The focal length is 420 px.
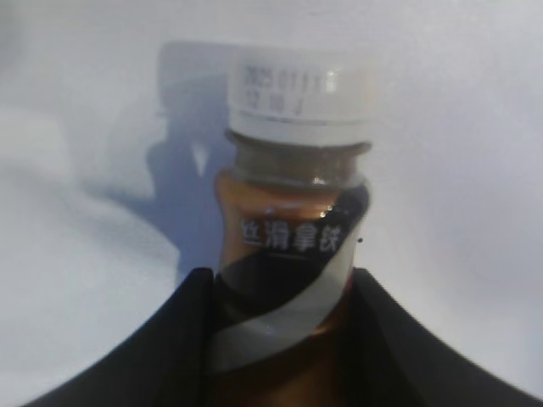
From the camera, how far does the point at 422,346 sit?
79mm

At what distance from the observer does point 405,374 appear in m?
0.07

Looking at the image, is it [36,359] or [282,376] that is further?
[36,359]

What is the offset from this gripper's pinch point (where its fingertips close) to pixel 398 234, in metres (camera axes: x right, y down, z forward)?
(0.041, -0.017, 0.021)

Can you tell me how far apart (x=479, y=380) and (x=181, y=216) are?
3.53 inches

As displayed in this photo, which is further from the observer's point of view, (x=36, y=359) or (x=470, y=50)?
(x=36, y=359)

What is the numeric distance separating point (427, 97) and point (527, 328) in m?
0.11

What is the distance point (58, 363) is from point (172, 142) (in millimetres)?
88

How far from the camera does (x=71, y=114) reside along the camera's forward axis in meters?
0.11

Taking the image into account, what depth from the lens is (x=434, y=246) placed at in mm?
146

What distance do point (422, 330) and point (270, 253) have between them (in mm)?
35

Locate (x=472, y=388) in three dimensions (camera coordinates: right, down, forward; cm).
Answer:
(3.1, 3.1, 6.5)

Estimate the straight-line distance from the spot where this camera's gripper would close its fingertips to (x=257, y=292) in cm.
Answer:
3.7

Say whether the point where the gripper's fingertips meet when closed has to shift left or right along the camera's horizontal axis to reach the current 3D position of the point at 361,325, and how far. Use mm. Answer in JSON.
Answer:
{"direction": "right", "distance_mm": 19}

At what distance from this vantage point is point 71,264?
0.13m

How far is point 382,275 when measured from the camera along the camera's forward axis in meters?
0.15

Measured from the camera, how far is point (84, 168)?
4.69 inches

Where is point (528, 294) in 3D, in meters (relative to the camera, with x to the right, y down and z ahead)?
(0.097, 0.040, 0.160)

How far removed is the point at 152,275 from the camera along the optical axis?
0.14 m

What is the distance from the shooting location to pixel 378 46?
117 mm

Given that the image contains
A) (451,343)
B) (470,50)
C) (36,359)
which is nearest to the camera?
(470,50)

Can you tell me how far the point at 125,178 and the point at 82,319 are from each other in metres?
0.05

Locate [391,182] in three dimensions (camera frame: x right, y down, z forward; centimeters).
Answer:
(3.8, -0.2, 13.4)

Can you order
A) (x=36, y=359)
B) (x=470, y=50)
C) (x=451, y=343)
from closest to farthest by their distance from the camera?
(x=470, y=50) → (x=36, y=359) → (x=451, y=343)

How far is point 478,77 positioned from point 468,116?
1.2 cm

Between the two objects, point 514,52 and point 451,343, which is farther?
point 451,343

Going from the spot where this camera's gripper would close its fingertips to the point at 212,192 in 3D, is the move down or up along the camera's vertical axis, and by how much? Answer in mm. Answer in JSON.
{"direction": "up", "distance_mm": 31}
